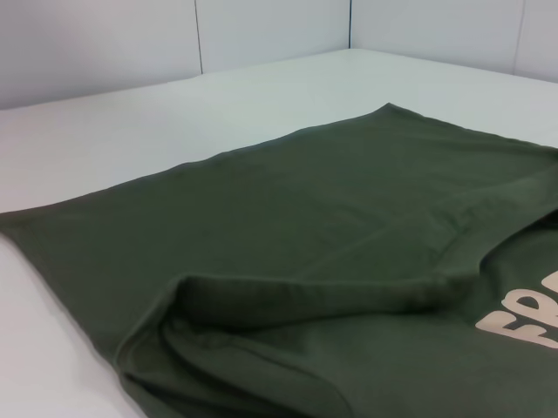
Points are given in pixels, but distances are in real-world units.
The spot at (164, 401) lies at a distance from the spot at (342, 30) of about 41 inches.
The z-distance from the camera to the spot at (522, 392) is 11 inches.
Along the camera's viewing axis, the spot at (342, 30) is 46 inches out.
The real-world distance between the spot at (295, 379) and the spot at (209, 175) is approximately 12 inches.
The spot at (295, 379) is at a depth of 11 inches.
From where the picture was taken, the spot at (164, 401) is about 11 inches away.
